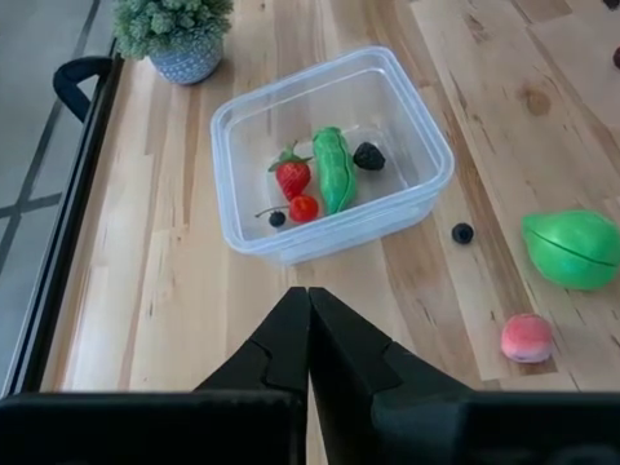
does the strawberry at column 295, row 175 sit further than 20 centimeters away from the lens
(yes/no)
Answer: yes
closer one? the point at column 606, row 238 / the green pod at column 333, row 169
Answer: point at column 606, row 238
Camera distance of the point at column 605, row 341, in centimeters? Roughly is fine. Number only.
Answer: 26
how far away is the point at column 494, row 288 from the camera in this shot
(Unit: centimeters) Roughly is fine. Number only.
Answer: 29
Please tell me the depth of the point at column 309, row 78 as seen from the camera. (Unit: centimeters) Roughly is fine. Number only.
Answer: 37
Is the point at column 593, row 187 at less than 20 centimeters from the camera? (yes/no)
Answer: no
